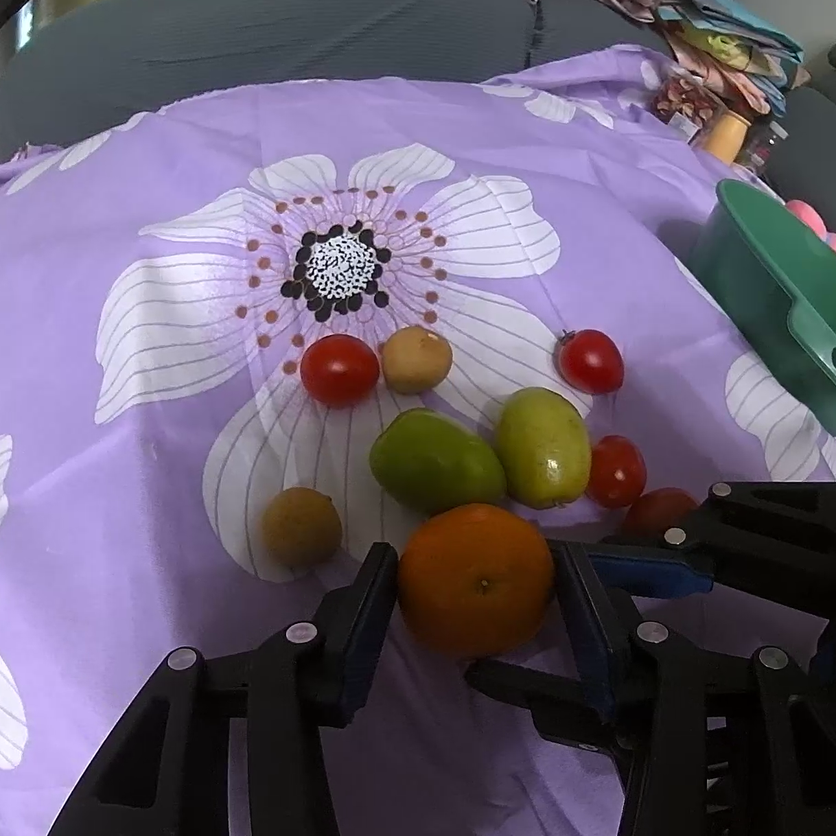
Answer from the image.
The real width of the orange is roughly 4.0 centimeters.
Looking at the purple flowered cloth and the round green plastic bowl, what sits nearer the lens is the purple flowered cloth.
